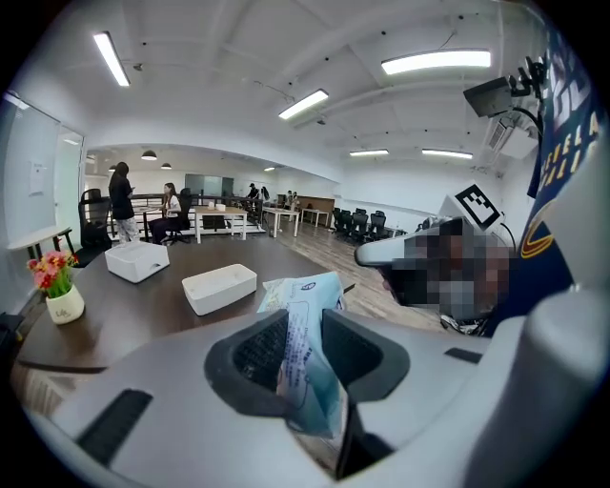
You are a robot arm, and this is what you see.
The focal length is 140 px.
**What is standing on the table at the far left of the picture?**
It is a small white pot of red and pink flowers.

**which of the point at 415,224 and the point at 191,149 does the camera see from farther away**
The point at 415,224

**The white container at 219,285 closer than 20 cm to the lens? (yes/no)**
No

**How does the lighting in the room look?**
Bright and evenly lit

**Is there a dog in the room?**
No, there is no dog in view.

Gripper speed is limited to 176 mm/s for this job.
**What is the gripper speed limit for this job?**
The gripper speed limit is 176 mm/s.

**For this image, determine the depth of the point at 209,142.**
Approximately 252 cm

